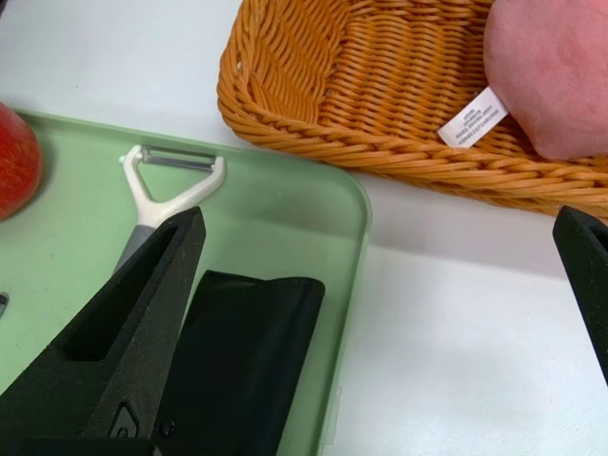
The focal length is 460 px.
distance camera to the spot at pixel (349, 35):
32.6 cm
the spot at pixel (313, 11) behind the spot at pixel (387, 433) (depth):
5.0 cm
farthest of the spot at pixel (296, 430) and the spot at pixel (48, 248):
the spot at pixel (48, 248)
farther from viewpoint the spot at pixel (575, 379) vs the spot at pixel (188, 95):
the spot at pixel (188, 95)
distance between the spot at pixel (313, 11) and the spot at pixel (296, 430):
25.2 cm
